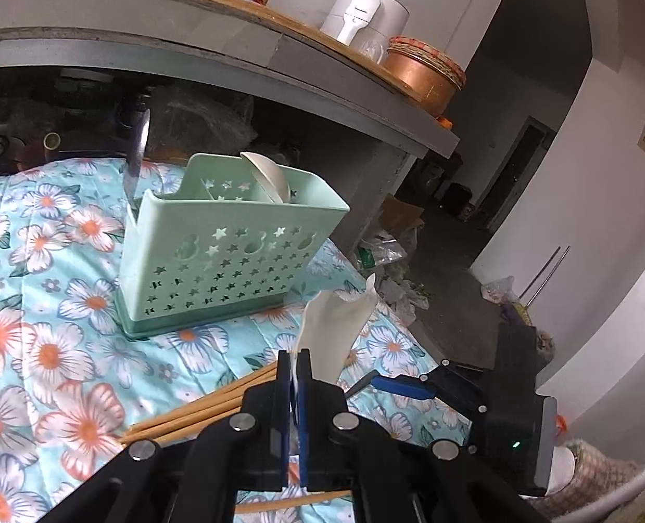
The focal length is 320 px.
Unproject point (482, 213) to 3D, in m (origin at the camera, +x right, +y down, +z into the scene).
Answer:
(2.561, -0.789, 4.606)

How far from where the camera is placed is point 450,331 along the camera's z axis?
1.630 m

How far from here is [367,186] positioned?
77.7 cm

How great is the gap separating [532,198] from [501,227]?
0.397 metres

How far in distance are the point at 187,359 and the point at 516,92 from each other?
207.14 inches

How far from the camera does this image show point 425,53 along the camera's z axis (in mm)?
582

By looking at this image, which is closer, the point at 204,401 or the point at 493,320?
the point at 204,401

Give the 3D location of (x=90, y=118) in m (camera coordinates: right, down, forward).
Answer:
(-0.537, -0.355, 0.554)

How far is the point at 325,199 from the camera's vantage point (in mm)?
308

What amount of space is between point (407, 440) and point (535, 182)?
2749 millimetres

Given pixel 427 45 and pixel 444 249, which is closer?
pixel 427 45

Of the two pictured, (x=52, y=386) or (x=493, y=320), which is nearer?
(x=52, y=386)

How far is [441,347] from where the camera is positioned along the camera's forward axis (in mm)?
1466

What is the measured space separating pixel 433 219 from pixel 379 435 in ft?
12.353

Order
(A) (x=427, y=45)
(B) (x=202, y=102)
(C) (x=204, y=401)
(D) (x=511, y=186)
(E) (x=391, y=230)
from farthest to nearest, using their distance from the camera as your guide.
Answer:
(D) (x=511, y=186) > (E) (x=391, y=230) > (A) (x=427, y=45) > (B) (x=202, y=102) > (C) (x=204, y=401)

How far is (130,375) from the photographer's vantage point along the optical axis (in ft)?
0.641

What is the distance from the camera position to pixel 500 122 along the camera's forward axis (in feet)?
12.941

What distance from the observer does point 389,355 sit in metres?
0.370

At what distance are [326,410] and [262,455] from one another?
0.078ft

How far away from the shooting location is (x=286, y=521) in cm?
16.7

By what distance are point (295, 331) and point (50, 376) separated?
24.2cm

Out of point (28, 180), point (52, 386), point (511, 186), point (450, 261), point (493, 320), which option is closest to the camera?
point (52, 386)

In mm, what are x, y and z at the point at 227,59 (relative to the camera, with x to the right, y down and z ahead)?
(-115, -264, 340)
